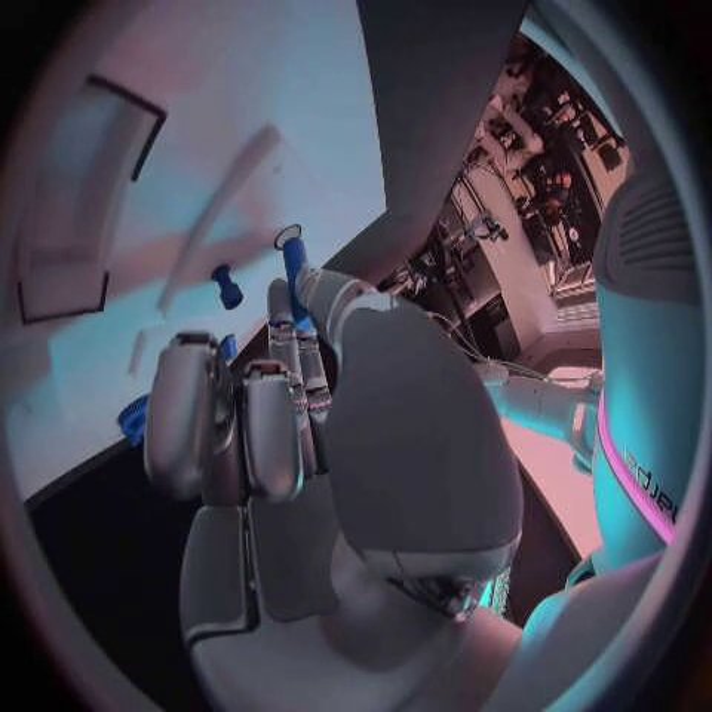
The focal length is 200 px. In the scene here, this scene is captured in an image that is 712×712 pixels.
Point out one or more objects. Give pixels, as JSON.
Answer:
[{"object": "peg", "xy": [291, 263]}, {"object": "board", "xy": [223, 120]}]

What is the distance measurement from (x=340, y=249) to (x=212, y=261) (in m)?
0.156

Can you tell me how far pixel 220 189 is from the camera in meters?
0.067

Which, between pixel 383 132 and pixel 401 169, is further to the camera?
pixel 401 169

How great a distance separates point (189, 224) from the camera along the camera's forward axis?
69 millimetres

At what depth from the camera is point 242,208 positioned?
0.082 m

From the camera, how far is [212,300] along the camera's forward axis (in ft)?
0.406

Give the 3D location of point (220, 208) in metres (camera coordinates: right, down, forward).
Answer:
(-0.062, -0.056, 0.073)

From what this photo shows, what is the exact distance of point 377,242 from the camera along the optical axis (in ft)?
0.946

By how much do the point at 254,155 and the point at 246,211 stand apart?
26 millimetres

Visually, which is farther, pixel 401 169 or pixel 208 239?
pixel 401 169

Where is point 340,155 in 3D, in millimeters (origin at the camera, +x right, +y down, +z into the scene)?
(-6, -98, 99)

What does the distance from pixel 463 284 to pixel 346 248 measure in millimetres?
1322

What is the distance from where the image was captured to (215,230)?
8.0 cm

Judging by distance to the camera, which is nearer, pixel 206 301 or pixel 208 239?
pixel 208 239

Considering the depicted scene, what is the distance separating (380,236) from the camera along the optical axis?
274 millimetres

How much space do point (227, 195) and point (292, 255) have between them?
55 mm

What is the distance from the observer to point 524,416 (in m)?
0.328
